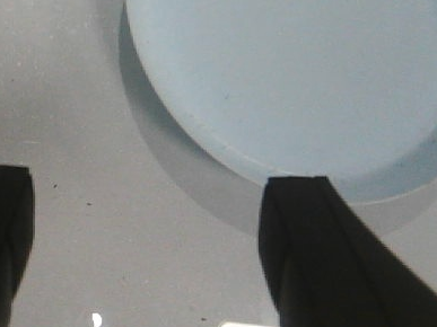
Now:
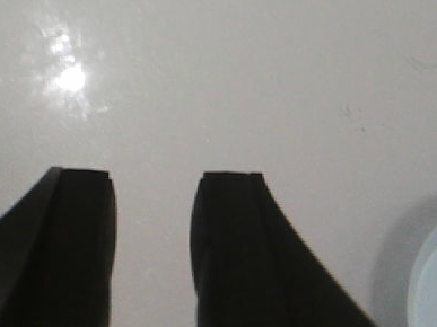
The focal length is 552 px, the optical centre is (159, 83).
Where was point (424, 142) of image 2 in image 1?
out of view
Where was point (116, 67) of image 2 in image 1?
out of view
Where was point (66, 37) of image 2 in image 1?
out of view
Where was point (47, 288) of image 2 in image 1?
on the gripper
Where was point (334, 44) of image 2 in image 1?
out of view
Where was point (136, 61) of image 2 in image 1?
out of view
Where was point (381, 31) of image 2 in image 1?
out of view
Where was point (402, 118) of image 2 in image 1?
out of view
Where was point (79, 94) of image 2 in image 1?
out of view
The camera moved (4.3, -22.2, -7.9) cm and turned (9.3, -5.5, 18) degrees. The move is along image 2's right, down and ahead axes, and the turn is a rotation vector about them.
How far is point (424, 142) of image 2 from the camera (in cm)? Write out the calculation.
Same point in image 1: out of view, so can't triangulate
Depth by eye: about 41.7 cm
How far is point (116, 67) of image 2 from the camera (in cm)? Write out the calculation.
Same point in image 1: out of view, so can't triangulate
Depth by eye: about 44.8 cm
